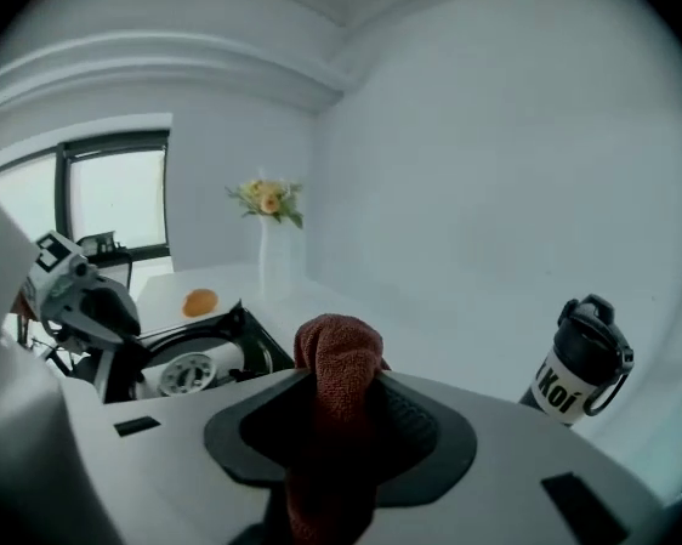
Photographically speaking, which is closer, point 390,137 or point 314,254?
point 390,137

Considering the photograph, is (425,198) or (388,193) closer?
(425,198)

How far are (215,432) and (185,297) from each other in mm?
472

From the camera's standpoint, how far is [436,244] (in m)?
0.740

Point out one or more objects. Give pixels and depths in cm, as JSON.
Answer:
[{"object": "cloth", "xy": [339, 361], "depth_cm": 9.4}]

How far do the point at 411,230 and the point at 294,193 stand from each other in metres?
0.623

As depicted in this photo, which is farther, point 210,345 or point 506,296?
point 506,296

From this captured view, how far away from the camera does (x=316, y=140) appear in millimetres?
1261

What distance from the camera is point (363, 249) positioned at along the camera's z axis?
1.057m

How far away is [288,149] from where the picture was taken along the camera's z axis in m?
1.232

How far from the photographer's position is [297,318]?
1.411 ft

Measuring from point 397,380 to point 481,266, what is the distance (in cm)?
73.6

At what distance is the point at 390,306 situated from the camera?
0.963 metres

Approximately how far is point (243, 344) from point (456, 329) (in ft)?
2.665

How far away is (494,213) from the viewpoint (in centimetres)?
54.3

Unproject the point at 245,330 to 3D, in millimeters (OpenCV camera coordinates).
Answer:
(-135, 82, 234)

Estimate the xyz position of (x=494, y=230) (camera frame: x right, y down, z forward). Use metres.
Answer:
(0.565, -0.161, 0.553)

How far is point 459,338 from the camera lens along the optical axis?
2.265 ft
